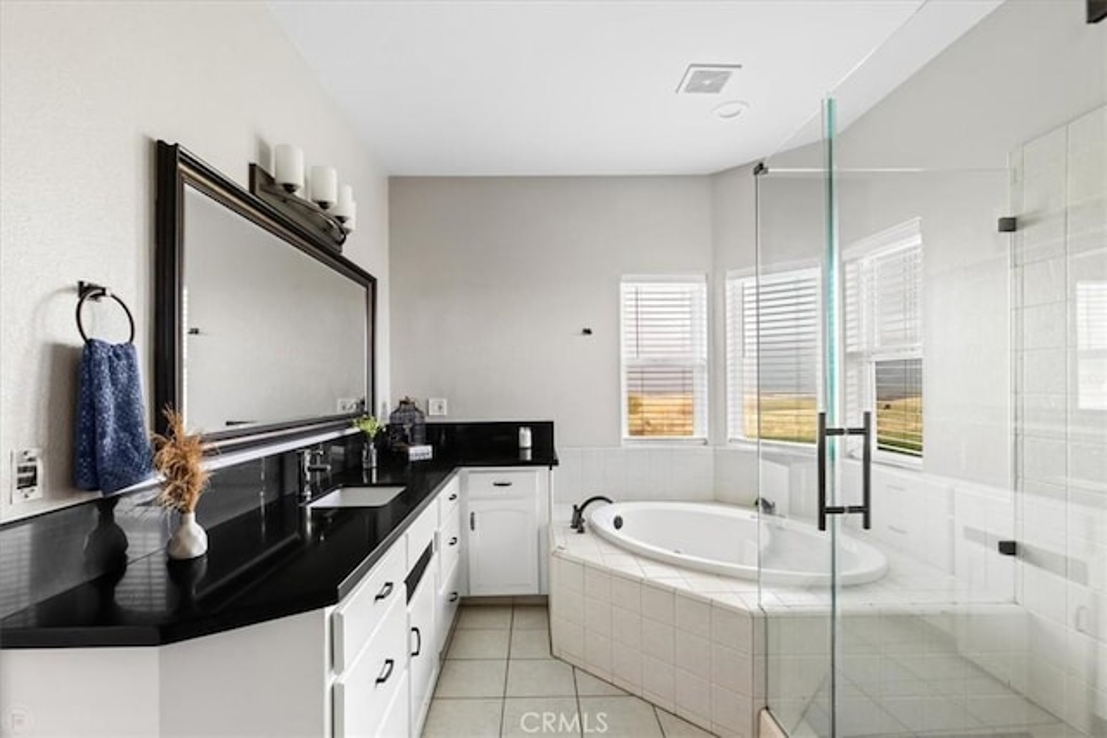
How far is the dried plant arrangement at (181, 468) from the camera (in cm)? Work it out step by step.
Endpoints: (171, 408), (188, 513)
Actual span ≈ 24.8 cm
Span in pixels = √((188 - 171)² + (513 - 408)²) = 106 px
Focal length ≈ 550 px
Distance from the camera = focal length × actual span / span in pixels = 550 × 24.8 / 106 = 128.7 cm
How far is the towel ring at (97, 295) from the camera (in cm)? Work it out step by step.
Endpoints: (84, 280), (84, 342)
Actual span ≈ 13.4 cm
Span in pixels = 342 - 280 = 62 px
Distance from the camera = focal length × actual span / span in pixels = 550 × 13.4 / 62 = 118.9 cm
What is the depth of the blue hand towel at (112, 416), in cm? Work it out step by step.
Endpoints: (114, 343), (110, 494)
Actual span ≈ 31.8 cm
Span in pixels = √((114 - 110)² + (494 - 343)²) = 151 px
Distance from the camera = focal length × actual span / span in pixels = 550 × 31.8 / 151 = 115.8 cm
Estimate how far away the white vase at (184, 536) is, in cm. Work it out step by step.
Endpoints: (188, 512), (187, 559)
Actual span ≈ 11.6 cm
Span in pixels = √((188 - 187)² + (559 - 512)²) = 47 px
Distance from the camera = focal length × actual span / span in pixels = 550 × 11.6 / 47 = 135.7 cm
